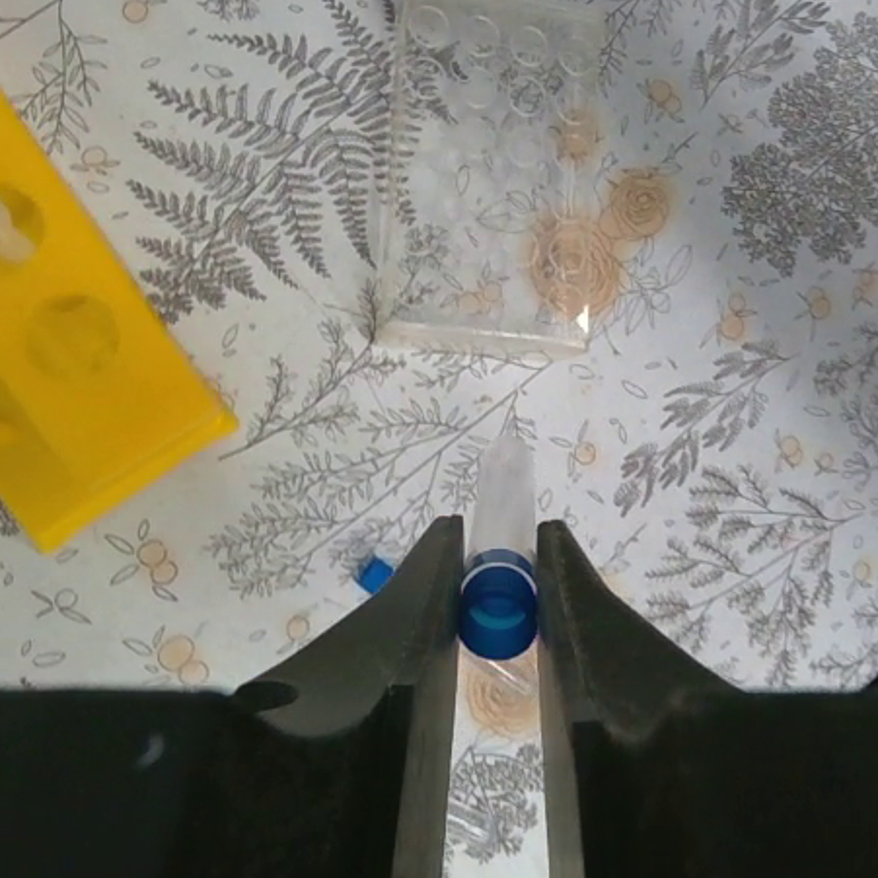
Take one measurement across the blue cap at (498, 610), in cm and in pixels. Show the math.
Actual span ≈ 1.7 cm
Endpoints: (498, 549), (498, 658)
Span in pixels = 658 − 549 = 109 px
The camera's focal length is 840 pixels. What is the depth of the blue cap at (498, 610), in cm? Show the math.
Distance = focal length × actual span / span in pixels = 840 × 1.7 / 109 = 13.1 cm
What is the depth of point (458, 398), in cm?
33.2
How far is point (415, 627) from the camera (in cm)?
9.3
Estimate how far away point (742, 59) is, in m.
0.375
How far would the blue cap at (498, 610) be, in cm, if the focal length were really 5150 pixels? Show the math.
Distance = focal length × actual span / span in pixels = 5150 × 1.7 / 109 = 80.3 cm
